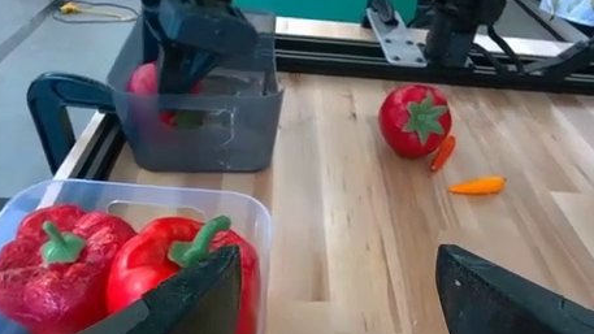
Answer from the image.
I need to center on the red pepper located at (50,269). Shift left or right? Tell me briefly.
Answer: Left.
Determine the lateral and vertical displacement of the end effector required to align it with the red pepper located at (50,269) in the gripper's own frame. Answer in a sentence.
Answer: It's 0.134 meters left and 0.048 meters down in the gripper's frame.
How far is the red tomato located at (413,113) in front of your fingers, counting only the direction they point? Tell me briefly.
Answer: Roughly 0.284 meters.
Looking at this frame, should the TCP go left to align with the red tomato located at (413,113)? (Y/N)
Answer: N
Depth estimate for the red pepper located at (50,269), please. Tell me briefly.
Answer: 0.201 meters from the camera.
